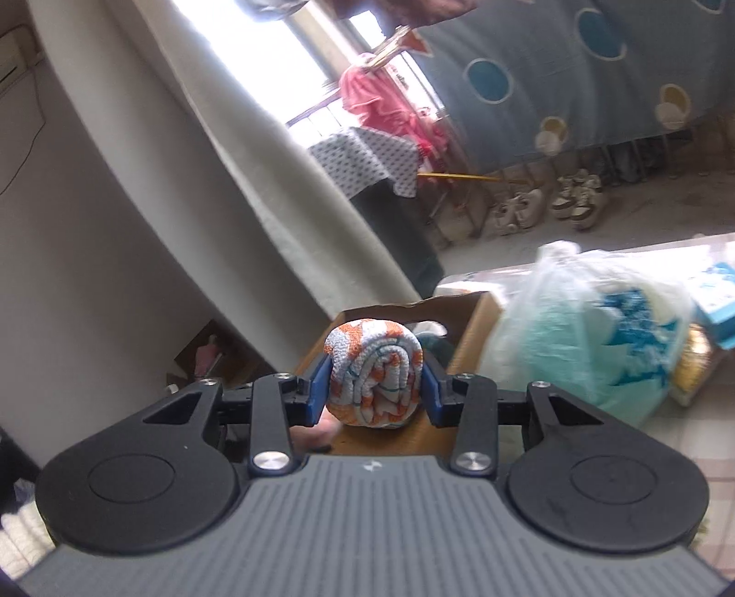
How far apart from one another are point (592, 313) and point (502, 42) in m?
1.382

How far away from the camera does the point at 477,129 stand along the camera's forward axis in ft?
4.928

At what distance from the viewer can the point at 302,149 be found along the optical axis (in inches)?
37.68

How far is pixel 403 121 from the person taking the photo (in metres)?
1.768

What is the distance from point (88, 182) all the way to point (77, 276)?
1.376 ft

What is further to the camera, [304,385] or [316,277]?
[316,277]

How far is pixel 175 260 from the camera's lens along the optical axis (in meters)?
0.866

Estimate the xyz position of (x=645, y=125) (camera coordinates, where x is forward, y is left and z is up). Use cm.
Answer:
(90.4, -104.7, 62.0)

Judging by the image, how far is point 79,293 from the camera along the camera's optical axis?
1.130 meters

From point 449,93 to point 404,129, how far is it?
0.394m

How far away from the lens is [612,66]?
32.91 inches

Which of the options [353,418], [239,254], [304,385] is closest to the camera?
[304,385]

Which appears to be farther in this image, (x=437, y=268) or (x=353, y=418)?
(x=437, y=268)

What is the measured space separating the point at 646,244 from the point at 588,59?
713 millimetres

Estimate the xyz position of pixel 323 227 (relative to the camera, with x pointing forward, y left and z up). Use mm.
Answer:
(1021, 149, 176)

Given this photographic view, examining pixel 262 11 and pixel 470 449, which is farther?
pixel 262 11

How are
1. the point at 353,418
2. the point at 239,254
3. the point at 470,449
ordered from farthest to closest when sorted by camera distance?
the point at 239,254, the point at 353,418, the point at 470,449

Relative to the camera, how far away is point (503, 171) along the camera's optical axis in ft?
5.421

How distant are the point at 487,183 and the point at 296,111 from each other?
47.05 inches

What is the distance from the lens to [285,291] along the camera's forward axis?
101.3 cm

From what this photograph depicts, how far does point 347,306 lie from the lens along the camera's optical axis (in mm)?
1021

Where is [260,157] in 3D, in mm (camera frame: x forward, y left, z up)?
(910, 323, 371)

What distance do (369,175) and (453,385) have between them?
119.7cm
